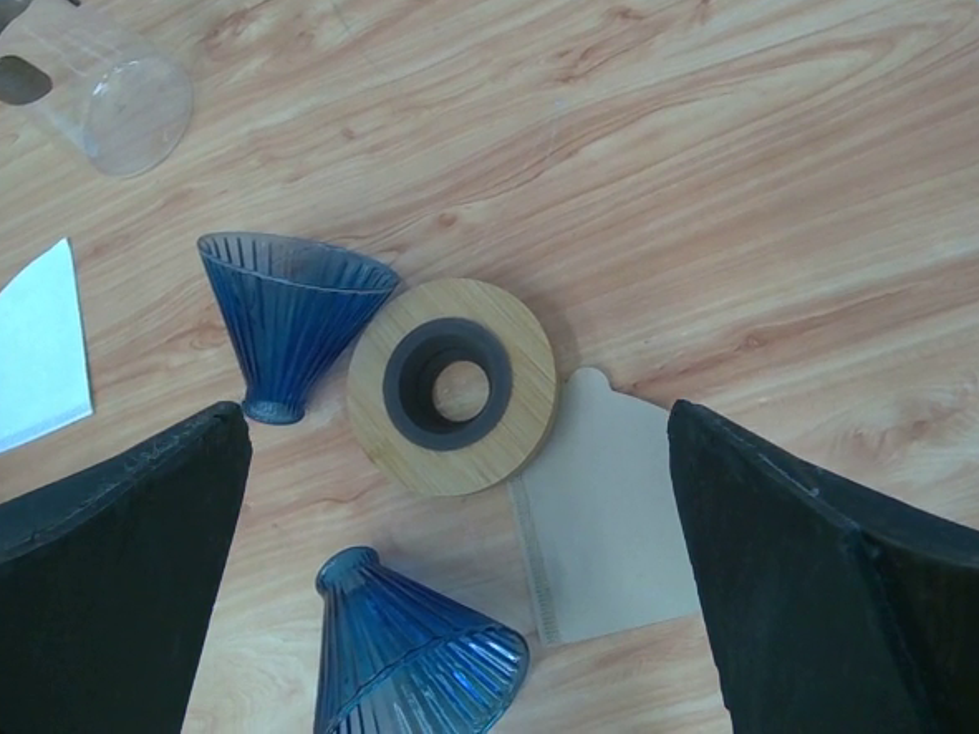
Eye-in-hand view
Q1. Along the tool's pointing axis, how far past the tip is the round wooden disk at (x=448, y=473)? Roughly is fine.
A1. 3 in

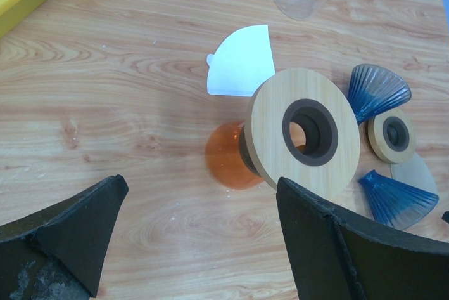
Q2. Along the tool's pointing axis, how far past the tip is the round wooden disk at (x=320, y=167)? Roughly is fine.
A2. 2 in

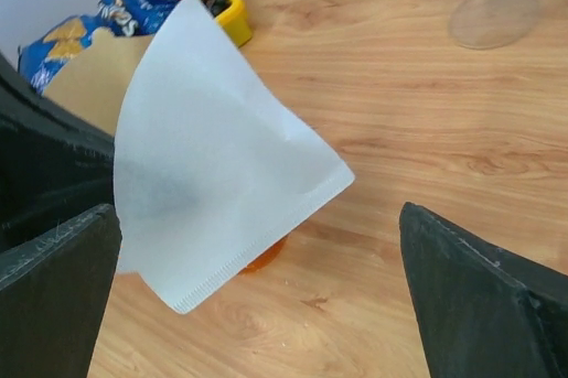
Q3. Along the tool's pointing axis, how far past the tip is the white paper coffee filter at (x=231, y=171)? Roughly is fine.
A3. 2 in

